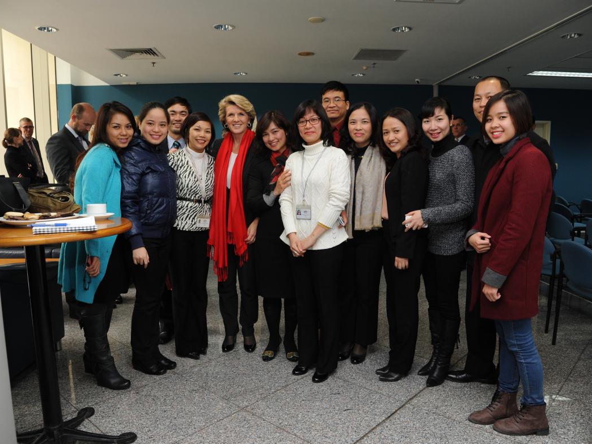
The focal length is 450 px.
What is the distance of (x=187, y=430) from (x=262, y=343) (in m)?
1.14

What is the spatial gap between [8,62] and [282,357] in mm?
7556

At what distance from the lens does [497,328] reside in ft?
7.13

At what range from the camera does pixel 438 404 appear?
237 cm

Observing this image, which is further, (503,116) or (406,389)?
(406,389)

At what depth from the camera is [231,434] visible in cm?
208

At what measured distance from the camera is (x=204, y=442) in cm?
202

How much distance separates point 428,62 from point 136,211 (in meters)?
6.45

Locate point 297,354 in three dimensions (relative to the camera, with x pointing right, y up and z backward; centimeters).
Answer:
(1, -87, -294)

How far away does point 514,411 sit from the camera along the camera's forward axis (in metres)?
2.20

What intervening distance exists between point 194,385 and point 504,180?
78.3 inches

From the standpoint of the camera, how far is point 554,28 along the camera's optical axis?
569 cm

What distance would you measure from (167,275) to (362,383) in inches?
59.2

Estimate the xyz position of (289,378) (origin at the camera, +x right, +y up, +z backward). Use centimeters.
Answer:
(-4, -94, -268)

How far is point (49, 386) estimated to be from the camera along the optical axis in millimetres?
1877

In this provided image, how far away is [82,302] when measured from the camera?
239 centimetres

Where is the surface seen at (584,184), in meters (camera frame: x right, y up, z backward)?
(6.62, 0.87, -10.29)

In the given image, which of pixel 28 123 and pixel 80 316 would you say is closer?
pixel 80 316

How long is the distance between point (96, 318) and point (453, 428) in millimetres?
1930

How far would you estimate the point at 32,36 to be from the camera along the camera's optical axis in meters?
6.01

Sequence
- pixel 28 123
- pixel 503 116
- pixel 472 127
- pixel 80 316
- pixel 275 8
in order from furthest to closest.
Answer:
pixel 472 127 > pixel 28 123 > pixel 275 8 > pixel 80 316 > pixel 503 116

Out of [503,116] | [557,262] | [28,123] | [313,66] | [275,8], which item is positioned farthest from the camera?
[313,66]

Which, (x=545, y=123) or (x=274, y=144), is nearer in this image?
(x=274, y=144)
